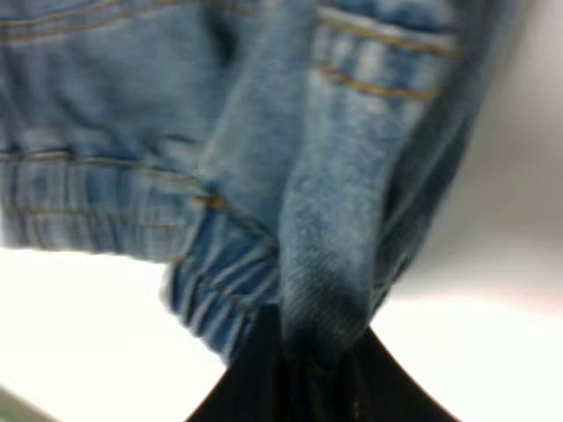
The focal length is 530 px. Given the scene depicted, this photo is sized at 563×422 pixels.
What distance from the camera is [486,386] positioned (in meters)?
0.207

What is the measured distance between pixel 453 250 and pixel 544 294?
3.6 cm

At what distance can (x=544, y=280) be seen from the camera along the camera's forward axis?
0.655 feet

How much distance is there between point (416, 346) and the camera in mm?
217

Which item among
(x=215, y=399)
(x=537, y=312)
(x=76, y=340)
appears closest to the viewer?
(x=215, y=399)

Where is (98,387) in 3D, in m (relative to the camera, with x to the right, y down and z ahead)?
(-0.095, 0.088, 0.276)

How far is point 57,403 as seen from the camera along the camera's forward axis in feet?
0.937

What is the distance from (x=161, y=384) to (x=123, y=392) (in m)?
0.023

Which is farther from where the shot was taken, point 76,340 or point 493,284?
point 76,340

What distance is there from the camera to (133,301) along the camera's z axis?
267mm

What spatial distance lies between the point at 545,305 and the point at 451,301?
33 mm

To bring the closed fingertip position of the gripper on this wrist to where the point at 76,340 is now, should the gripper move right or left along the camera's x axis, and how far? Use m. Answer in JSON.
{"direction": "left", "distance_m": 0.112}

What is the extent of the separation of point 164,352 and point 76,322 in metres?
0.056

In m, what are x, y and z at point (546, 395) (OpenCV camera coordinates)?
(0.097, 0.067, 0.199)

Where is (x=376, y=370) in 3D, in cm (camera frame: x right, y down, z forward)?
(1.6, 2.6, 9.1)

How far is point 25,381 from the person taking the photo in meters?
0.294

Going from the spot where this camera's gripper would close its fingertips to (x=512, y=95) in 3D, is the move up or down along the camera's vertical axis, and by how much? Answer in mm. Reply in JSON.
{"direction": "up", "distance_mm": 74}

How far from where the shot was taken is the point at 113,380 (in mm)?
273

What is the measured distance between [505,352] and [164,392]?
0.516 ft

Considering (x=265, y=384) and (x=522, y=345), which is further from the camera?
(x=522, y=345)

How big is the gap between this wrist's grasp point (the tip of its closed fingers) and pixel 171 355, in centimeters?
15.3

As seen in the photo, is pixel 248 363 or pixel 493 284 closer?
pixel 248 363

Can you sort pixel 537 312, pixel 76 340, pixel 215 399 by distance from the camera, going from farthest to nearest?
pixel 76 340
pixel 537 312
pixel 215 399

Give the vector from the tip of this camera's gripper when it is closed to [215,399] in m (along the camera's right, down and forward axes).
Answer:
(-0.014, 0.000, -0.037)

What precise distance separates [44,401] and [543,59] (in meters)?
0.287

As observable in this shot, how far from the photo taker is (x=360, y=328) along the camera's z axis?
105mm

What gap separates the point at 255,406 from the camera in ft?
0.269
